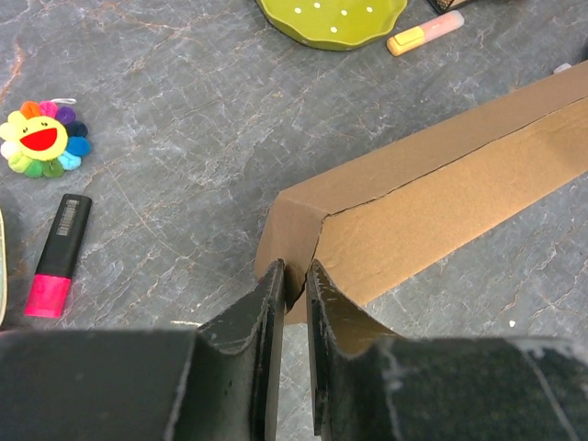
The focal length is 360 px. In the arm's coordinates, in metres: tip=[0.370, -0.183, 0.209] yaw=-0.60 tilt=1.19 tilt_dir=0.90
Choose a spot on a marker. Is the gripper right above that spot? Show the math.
Marker: at (58, 261)
Where the gripper would land: (263, 304)
Gap right in the picture ≈ -0.173 m
Gap up in the picture ≈ 0.031 m
Picture right, in the arm's axes = (cos(yaw), sin(yaw)) = (cos(-0.60), sin(-0.60)) = (0.825, -0.565)
Picture up, in the arm's axes = (-sin(yaw), cos(yaw)) = (0.565, 0.825)
Move = gap right * picture right + gap up * picture up = -0.173 * (0.825, -0.565) + 0.031 * (0.565, 0.825) = (-0.125, 0.123) m
Goal = tip + move = (0.370, -0.183) + (-0.125, 0.123) = (0.245, -0.060) m
Distance to move = sqrt((-0.125)^2 + 0.123^2) = 0.175 m
Lined up (within 0.02 m)? 0.175 >= 0.02, so no
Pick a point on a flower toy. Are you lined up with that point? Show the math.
Flower toy: at (46, 142)
Where the gripper would land: (263, 304)
Gap right in the picture ≈ -0.198 m
Gap up in the picture ≈ 0.136 m
Picture right, in the arm's axes = (cos(yaw), sin(yaw)) = (cos(-0.60), sin(-0.60)) = (0.825, -0.565)
Picture up, in the arm's axes = (-sin(yaw), cos(yaw)) = (0.565, 0.825)
Move = gap right * picture right + gap up * picture up = -0.198 * (0.825, -0.565) + 0.136 * (0.565, 0.825) = (-0.087, 0.224) m
Goal = tip + move = (0.370, -0.183) + (-0.087, 0.224) = (0.283, 0.041) m
Distance to move = sqrt((-0.087)^2 + 0.224^2) = 0.240 m
Lined up (within 0.02 m)? 0.240 >= 0.02, so no
